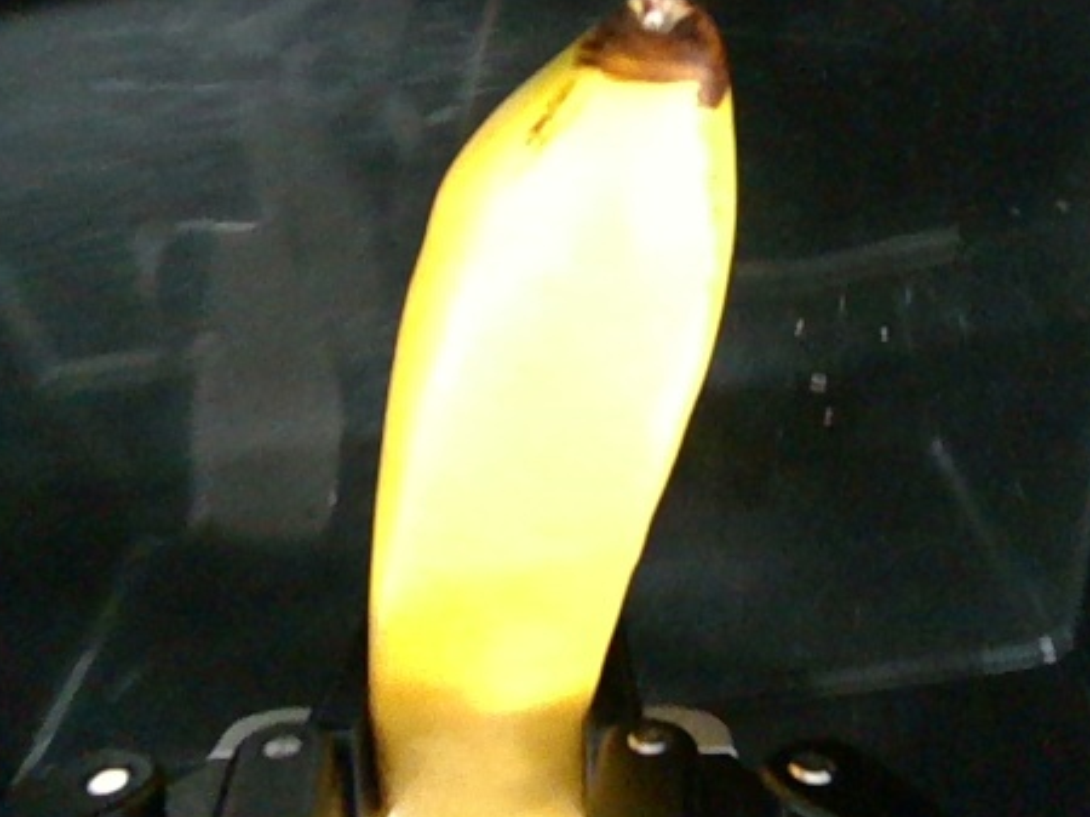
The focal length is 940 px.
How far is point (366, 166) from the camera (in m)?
0.180
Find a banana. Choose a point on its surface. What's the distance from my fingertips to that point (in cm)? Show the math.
Where the fingertips would meet: pixel (491, 668), depth ≈ 16.4 cm
Banana: pixel (568, 292), depth ≈ 10.3 cm
Forward = object depth - fingertip depth = 10.3 - 16.4 = -6.1 cm
Right of the fingertips ≈ 1.2 cm
Down from the fingertips ≈ -6.5 cm
Distance = √(forward² + right² + down²) = √((-6.1)² + 1.2² + (-6.5)²) = 9.0 cm
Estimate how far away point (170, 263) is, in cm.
19.0
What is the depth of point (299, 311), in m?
0.197
